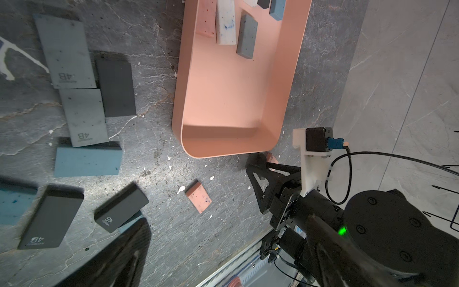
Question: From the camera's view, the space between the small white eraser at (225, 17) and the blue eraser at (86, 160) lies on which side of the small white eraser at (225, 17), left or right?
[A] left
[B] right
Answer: [A] left

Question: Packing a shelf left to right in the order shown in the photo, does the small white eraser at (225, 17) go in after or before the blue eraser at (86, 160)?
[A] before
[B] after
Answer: [B] after

